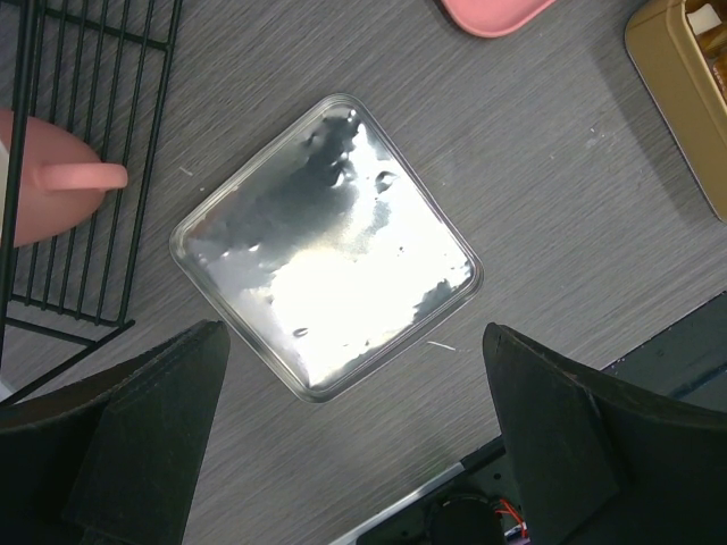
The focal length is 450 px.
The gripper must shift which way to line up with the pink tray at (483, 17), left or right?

Right.

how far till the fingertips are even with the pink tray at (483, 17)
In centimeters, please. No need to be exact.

Around 25 centimeters.

